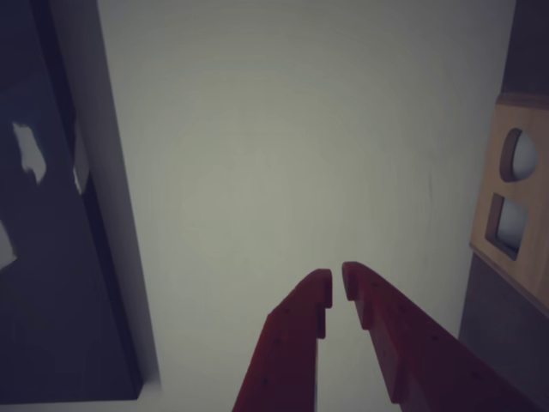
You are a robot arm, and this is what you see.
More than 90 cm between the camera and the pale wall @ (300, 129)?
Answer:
No
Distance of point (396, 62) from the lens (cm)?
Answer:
Around 62.3 cm
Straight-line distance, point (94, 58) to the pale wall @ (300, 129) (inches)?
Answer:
Around 7.3 in
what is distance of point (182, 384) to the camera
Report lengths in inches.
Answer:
Around 32.3 in
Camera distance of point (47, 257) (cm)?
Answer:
Around 68.6 cm
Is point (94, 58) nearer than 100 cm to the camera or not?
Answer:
Yes
